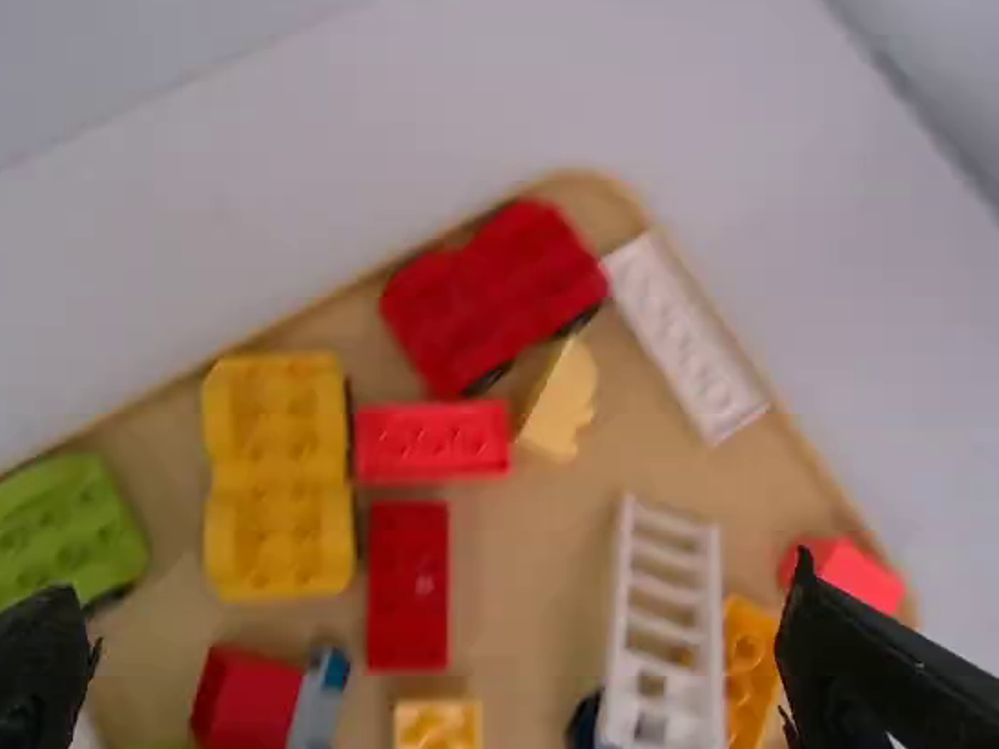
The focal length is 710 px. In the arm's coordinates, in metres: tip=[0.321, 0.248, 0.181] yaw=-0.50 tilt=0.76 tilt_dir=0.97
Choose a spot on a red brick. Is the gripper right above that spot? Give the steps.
Red brick: pixel (411, 587)
Spot straight below the gripper: (387, 596)
Error right in the image ≈ 0.010 m
Error up in the image ≈ 0.003 m
Image right, in the arm's axes = (cos(yaw), sin(yaw)) = (cos(-0.50), sin(-0.50)) = (0.878, -0.479)
Image up, in the arm's axes = (-sin(yaw), cos(yaw)) = (0.479, 0.878)
Move = error right × image right + error up × image up = 0.010 × (0.878, -0.479) + 0.003 × (0.479, 0.878) = (0.010, -0.002) m
New position = tip + move = (0.321, 0.248) + (0.010, -0.002) = (0.331, 0.246) m
Distance to move = √(0.010² + (-0.002)²) = 0.010 m
Lined up (within 0.02 m)? 0.010 < 0.02, so yes
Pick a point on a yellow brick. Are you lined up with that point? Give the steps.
Yellow brick: pixel (434, 748)
Spot straight below the gripper: (387, 596)
Error right in the image ≈ 0.019 m
Error up in the image ≈ -0.053 m
Image right, in the arm's axes = (cos(yaw), sin(yaw)) = (cos(-0.50), sin(-0.50)) = (0.878, -0.479)
Image up, in the arm's axes = (-sin(yaw), cos(yaw)) = (0.479, 0.878)
Move = error right × image right + error up × image up = 0.019 × (0.878, -0.479) + (-0.053) × (0.479, 0.878) = (-0.009, -0.056) m
New position = tip + move = (0.321, 0.248) + (-0.009, -0.056) = (0.312, 0.192) m
Distance to move = √((-0.009)² + (-0.056)²) = 0.057 m
Lined up (within 0.02 m)? 0.057 ≥ 0.02, so no
